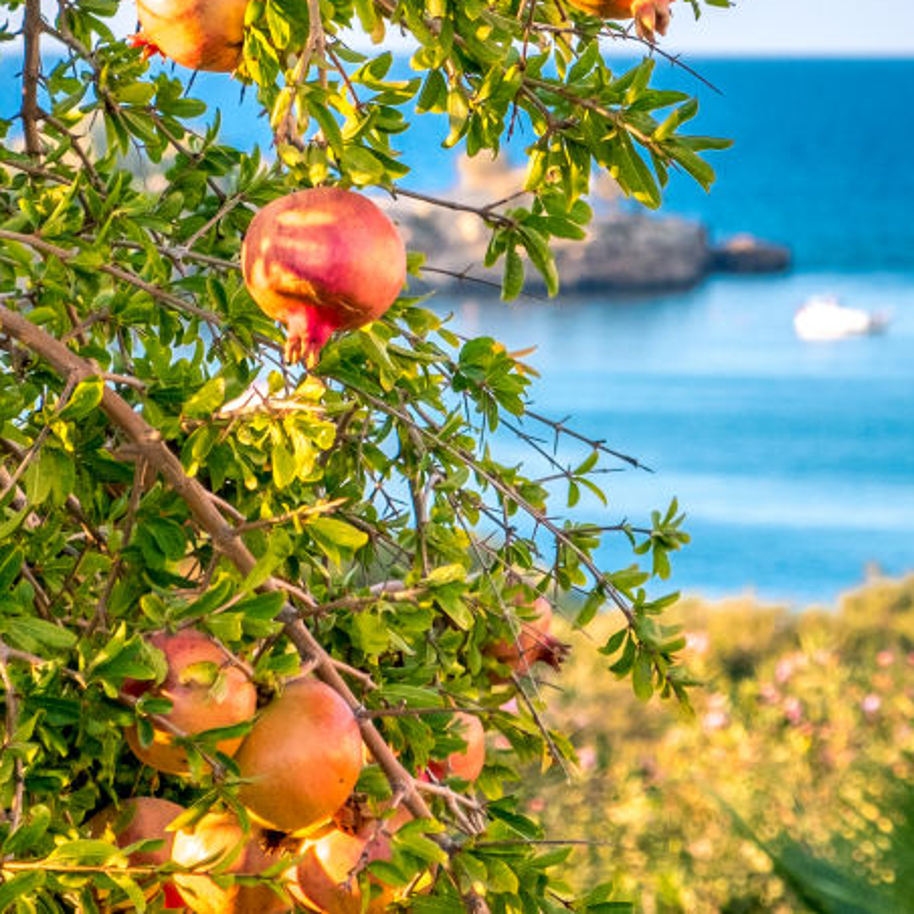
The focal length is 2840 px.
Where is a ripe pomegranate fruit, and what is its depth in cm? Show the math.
Location: (322, 263)
Opposite edges: (273, 320), (375, 205)
Size in pixels = sqrt((375 - 273)^2 + (320 - 205)^2) = 154 px
True size ≈ 8.1 cm
Depth = focal length * true size / size in pixels = 2840 * 8.1 / 154 = 149.4 cm
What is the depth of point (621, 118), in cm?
151.0
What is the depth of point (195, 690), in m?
1.489
